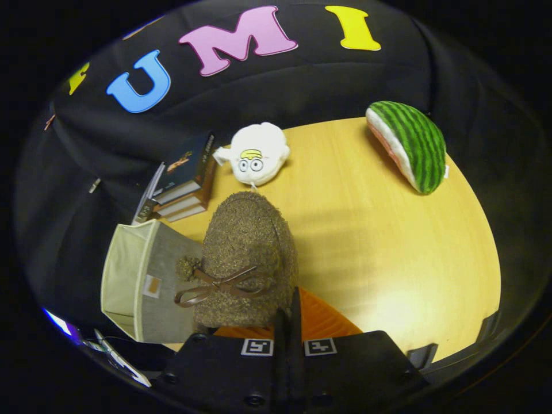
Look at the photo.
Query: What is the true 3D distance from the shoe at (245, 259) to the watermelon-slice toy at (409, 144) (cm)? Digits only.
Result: 34.7
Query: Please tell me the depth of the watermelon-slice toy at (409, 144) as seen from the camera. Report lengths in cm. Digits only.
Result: 26.5
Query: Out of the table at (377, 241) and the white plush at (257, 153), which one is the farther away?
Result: white plush
